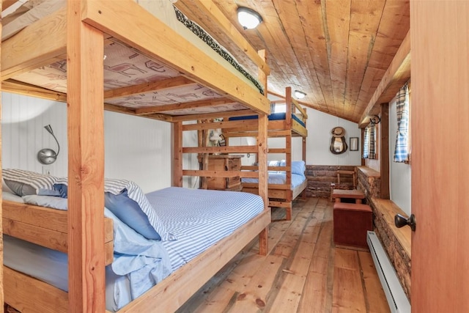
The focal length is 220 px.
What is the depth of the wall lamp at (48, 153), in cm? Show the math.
Edges: (50, 125), (41, 163)
Physical size ≈ 34.7 cm
Size in pixels = √((50 − 41)² + (163 − 125)²) = 39 px
Distance from the camera = focal length × physical size ÷ size in pixels = 220 × 34.7 ÷ 39 = 195.7 cm
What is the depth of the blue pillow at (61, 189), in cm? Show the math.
Edges: (61, 183), (61, 197)
Physical size ≈ 6.3 cm
Size in pixels = 197 − 183 = 14 px
Distance from the camera = focal length × physical size ÷ size in pixels = 220 × 6.3 ÷ 14 = 99.0 cm
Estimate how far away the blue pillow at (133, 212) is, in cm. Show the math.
Edges: (106, 192), (160, 240)
Physical size ≈ 32.7 cm
Size in pixels = √((160 − 106)² + (240 − 192)²) = 72 px
Distance from the camera = focal length × physical size ÷ size in pixels = 220 × 32.7 ÷ 72 = 99.9 cm
